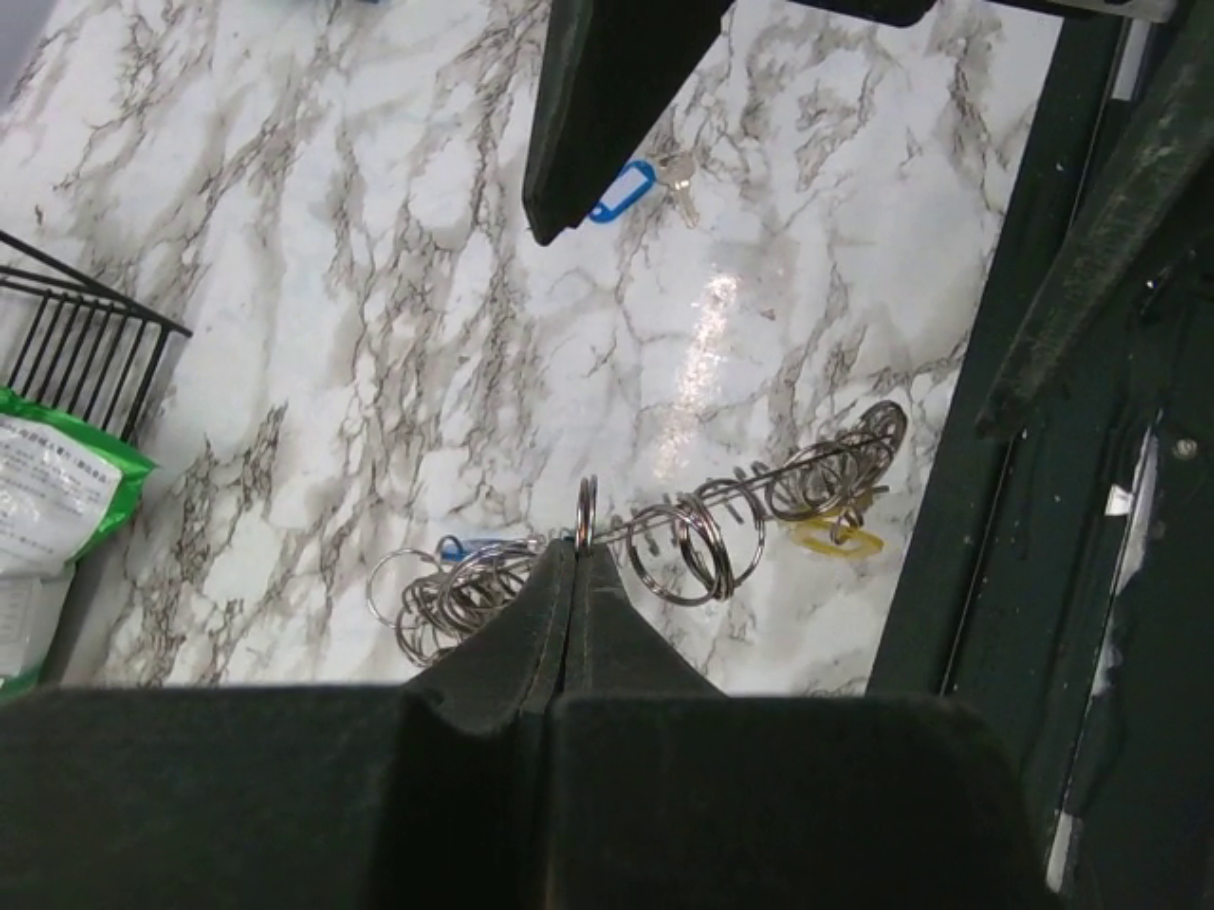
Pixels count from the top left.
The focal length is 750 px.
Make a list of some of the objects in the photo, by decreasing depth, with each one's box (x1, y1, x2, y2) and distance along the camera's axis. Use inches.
- black wire basket: [0, 231, 190, 442], 19.4 in
- blue key tag: [438, 535, 503, 563], 16.8 in
- yellow key tag: [791, 518, 884, 559], 15.7 in
- green white plastic packet: [0, 389, 154, 700], 15.5 in

